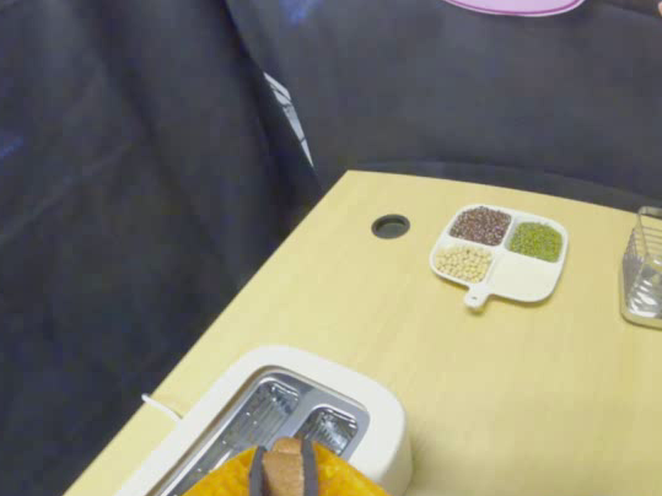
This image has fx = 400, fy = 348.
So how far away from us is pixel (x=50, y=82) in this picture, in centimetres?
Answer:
Approx. 43.9 centimetres.
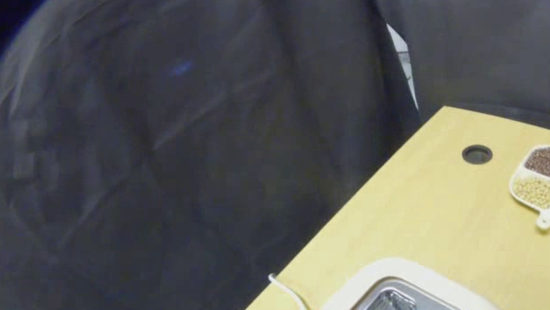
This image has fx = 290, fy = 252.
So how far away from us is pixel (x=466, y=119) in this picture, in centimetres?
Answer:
Approx. 53.3 centimetres.
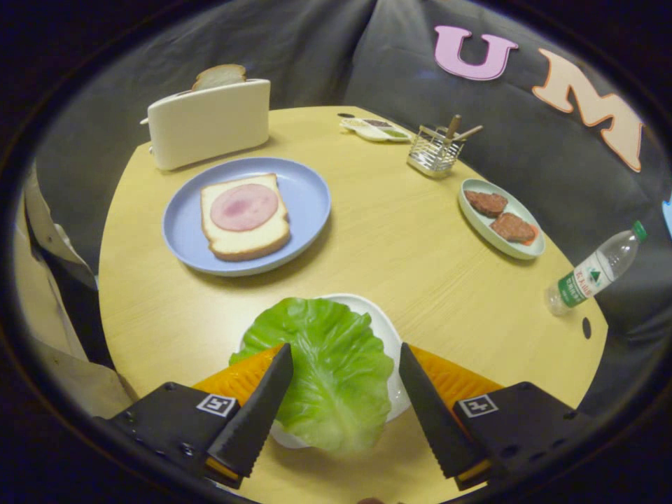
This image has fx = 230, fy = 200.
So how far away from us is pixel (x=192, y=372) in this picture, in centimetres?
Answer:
Approx. 15.4 centimetres.
